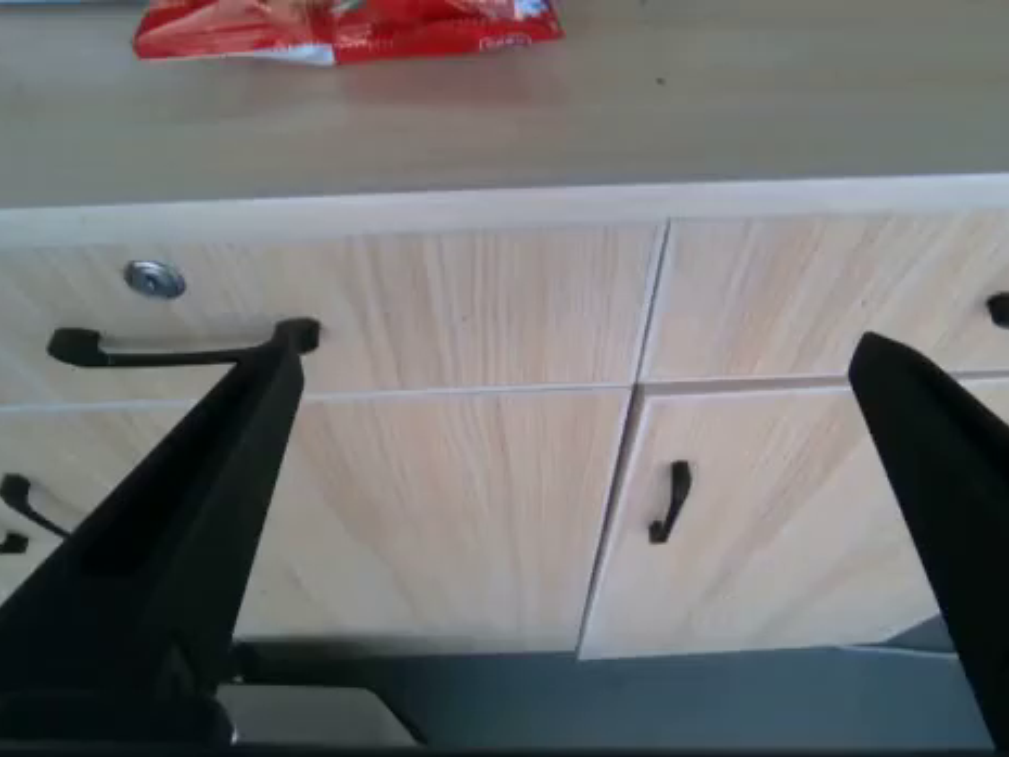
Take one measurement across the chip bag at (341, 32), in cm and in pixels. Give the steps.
Real span ≈ 17.0 cm
Edge pixels: (137, 32), (560, 32)
Span in pixels = 560 - 137 = 423 px
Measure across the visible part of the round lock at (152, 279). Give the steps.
Real span ≈ 2.4 cm
Edge pixels: (124, 279), (183, 279)
Span in pixels = 183 - 124 = 59 px
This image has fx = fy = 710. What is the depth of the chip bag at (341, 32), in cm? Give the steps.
Distance = focal length × real span / span in pixels = 710 × 17.0 / 423 = 28.5 cm
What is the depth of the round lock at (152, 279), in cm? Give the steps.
Distance = focal length × real span / span in pixels = 710 × 2.4 / 59 = 28.9 cm
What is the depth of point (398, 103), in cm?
28.4
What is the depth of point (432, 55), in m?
0.300
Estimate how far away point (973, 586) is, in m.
0.091
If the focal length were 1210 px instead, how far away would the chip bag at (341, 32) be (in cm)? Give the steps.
Distance = focal length × real span / span in pixels = 1210 × 17.0 / 423 = 48.6 cm
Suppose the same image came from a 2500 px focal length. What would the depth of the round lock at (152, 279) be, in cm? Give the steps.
Distance = focal length × real span / span in pixels = 2500 × 2.4 / 59 = 101.7 cm
